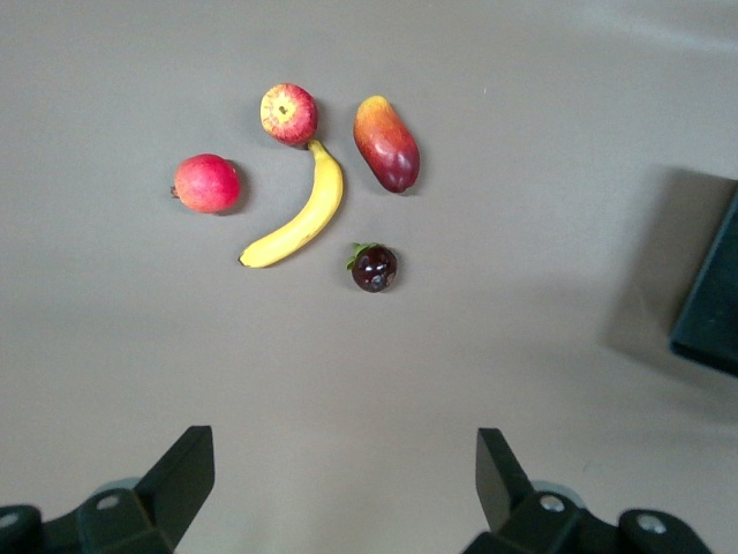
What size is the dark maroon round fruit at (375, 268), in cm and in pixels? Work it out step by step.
Real span ≈ 6.5 cm
Endpoints: (347, 268), (397, 268)
Span in the image = 397 - 347 = 50 px
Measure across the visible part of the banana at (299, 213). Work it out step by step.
Real span ≈ 16.1 cm
Endpoints: (269, 264), (332, 158)
Span in the image = sqrt((332 - 269)^2 + (264 - 158)^2) = 123 px
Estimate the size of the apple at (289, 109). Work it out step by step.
Real span ≈ 7.0 cm
Endpoints: (289, 83), (289, 144)
Span in the image = 144 - 83 = 61 px
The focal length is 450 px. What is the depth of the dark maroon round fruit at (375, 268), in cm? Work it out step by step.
Distance = focal length * real span / span in the image = 450 * 6.5 / 50 = 58.5 cm
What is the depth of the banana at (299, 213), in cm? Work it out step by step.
Distance = focal length * real span / span in the image = 450 * 16.1 / 123 = 58.9 cm
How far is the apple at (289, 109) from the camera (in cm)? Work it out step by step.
Distance = focal length * real span / span in the image = 450 * 7.0 / 61 = 51.6 cm
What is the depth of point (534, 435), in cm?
62.2
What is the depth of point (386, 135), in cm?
53.6
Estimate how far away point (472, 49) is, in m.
0.566
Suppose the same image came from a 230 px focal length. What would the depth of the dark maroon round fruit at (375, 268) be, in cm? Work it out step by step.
Distance = focal length * real span / span in the image = 230 * 6.5 / 50 = 29.9 cm
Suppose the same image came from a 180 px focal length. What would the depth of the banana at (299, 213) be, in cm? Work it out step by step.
Distance = focal length * real span / span in the image = 180 * 16.1 / 123 = 23.6 cm
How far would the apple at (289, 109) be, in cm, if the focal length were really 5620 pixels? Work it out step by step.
Distance = focal length * real span / span in the image = 5620 * 7.0 / 61 = 644.9 cm
